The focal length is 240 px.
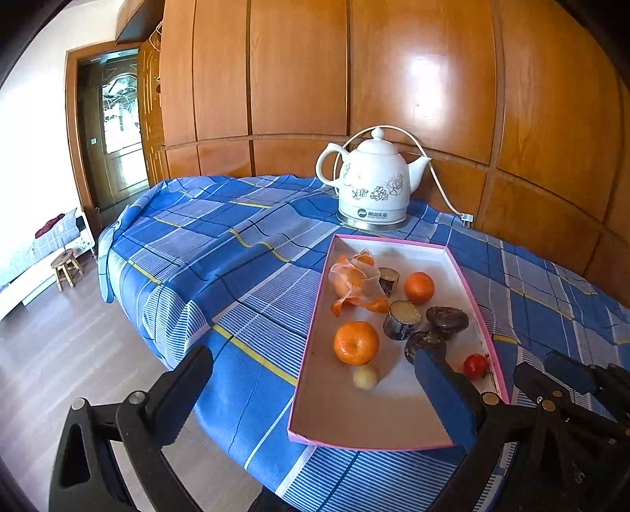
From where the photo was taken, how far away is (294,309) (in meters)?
0.283

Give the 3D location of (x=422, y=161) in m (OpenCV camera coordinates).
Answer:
(0.216, -0.223, 0.406)

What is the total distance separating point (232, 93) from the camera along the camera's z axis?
67.2 cm

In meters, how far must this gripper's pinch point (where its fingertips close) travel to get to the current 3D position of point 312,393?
0.091

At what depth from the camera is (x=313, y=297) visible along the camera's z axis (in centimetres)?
29.7

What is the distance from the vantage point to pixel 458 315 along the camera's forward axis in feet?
0.730

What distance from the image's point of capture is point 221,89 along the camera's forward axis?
681mm

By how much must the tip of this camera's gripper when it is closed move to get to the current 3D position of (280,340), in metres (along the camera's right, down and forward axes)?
(-0.034, 0.034, 0.115)

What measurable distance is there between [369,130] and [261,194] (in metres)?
0.348

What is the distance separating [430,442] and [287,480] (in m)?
0.122

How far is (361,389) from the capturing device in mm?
195

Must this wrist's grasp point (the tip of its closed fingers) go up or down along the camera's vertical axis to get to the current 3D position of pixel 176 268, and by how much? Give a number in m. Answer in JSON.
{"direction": "up", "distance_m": 0.045}

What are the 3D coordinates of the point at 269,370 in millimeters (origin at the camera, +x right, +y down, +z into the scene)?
(-42, 92, 218)

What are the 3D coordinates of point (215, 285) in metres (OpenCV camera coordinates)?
(-0.122, 0.014, 0.286)

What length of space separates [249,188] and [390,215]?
0.466m

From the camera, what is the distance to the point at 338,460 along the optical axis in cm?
15.5

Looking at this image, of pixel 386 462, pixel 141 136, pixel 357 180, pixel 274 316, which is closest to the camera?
pixel 386 462

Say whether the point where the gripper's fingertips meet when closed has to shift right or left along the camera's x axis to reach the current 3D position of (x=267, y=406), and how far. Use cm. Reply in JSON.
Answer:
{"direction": "left", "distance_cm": 4.1}

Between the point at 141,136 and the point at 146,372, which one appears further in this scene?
the point at 141,136

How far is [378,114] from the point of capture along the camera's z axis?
1.641ft

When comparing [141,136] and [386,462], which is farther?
[141,136]

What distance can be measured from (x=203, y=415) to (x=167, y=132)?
1396mm

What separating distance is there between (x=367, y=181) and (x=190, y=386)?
42.1 cm

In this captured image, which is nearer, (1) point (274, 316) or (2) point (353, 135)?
(1) point (274, 316)

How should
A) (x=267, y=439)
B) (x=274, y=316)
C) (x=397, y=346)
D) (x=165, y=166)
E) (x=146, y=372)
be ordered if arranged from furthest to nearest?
(x=165, y=166) → (x=146, y=372) → (x=274, y=316) → (x=397, y=346) → (x=267, y=439)

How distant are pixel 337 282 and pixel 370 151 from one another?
29.1 cm

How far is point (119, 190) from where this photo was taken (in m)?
2.841
